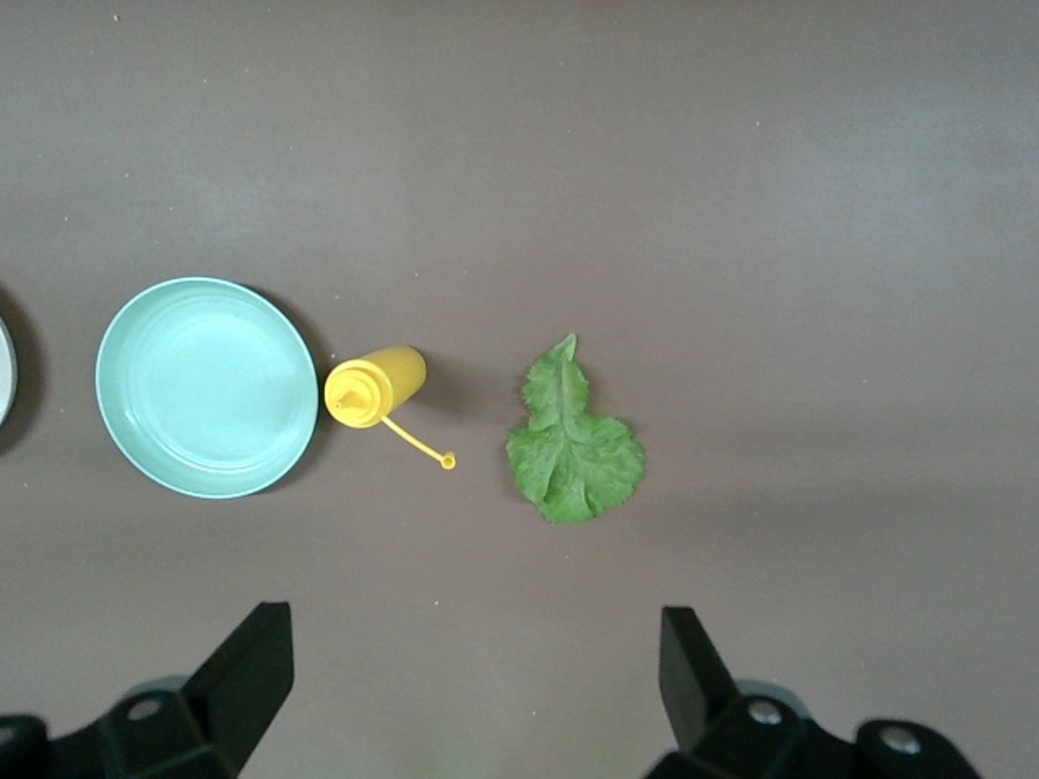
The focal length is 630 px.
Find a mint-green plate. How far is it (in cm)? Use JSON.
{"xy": [206, 380], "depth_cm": 56.6}
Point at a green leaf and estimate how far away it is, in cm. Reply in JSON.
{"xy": [575, 461], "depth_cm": 56.6}
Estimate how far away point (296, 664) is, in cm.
62.1
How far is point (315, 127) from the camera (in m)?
0.532
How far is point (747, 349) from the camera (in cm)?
55.3
